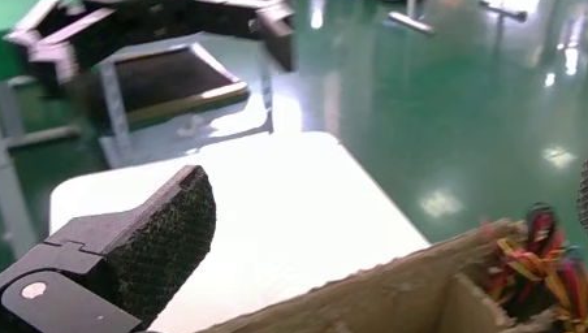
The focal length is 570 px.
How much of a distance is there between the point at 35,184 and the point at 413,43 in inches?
93.10

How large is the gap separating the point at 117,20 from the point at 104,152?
226.3cm

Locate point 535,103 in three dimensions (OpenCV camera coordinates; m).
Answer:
(1.257, -0.326, 2.826)

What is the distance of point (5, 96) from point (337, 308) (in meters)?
2.333

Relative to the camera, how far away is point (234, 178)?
1159 mm

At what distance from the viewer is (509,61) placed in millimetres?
3299

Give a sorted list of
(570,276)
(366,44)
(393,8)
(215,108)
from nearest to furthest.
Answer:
(570,276), (215,108), (366,44), (393,8)

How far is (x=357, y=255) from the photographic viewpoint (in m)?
0.943

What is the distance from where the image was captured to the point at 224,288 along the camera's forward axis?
2.970 ft

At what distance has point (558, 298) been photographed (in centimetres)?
48.0

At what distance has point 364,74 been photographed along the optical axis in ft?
10.579

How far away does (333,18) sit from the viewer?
412.0 cm

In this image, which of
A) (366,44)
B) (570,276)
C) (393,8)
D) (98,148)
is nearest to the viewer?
(570,276)

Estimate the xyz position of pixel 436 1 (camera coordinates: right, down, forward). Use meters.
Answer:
(1.148, -1.323, 4.400)

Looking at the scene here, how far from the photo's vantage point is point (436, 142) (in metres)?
2.550

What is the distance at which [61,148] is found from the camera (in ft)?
8.393

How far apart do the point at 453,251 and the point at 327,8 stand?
402.6 centimetres

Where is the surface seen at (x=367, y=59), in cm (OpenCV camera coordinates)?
(45.5, -65.9, 342.9)

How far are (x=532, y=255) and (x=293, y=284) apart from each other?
46.2 cm

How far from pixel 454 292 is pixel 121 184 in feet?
2.598

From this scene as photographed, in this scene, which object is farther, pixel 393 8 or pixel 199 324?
pixel 393 8

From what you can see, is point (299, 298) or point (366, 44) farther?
point (366, 44)

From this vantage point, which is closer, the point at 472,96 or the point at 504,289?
the point at 504,289
